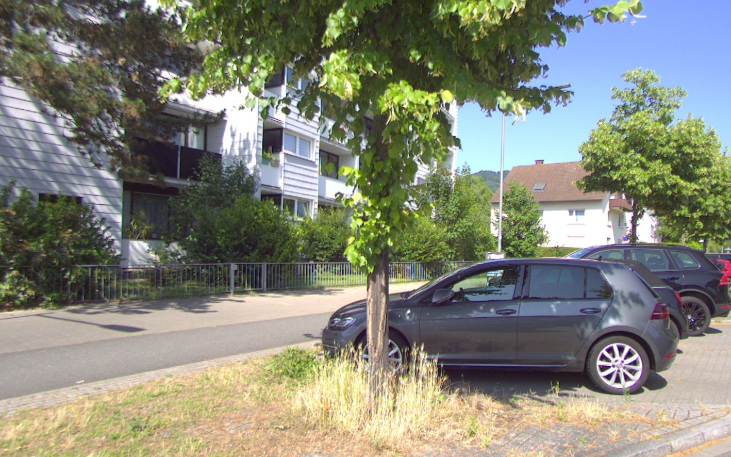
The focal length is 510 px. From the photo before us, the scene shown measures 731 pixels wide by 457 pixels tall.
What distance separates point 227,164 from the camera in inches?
788

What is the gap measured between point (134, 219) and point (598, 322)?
1547 centimetres

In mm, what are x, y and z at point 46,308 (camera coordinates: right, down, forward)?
(-6089, 1471, 9660)

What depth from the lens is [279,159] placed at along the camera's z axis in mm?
20574

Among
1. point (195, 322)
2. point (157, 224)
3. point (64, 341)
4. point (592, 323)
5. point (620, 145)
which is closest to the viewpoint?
point (592, 323)

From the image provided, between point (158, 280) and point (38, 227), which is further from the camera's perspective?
point (158, 280)

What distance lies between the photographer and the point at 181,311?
32.8 feet

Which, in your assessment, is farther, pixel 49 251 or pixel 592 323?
pixel 49 251

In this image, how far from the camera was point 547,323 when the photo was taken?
566 centimetres

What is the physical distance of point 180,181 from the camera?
18.5 metres

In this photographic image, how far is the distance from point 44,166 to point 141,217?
3.21 metres

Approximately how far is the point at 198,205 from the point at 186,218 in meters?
1.03

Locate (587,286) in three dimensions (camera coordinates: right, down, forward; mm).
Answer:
(2492, 626, 5743)

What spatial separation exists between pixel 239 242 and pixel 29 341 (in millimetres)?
7672

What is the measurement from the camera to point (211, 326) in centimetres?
865

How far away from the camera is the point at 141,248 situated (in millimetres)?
17318

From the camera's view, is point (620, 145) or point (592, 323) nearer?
point (592, 323)

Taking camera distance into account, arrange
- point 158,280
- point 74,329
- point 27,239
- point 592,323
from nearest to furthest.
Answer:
point 592,323 → point 74,329 → point 27,239 → point 158,280

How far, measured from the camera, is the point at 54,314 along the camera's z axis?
9120mm

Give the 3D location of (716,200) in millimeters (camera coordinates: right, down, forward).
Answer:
(14057, -1047, 20655)

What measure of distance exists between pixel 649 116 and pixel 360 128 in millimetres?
10615

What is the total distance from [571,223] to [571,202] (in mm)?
2110

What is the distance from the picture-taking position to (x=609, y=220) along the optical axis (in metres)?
53.9
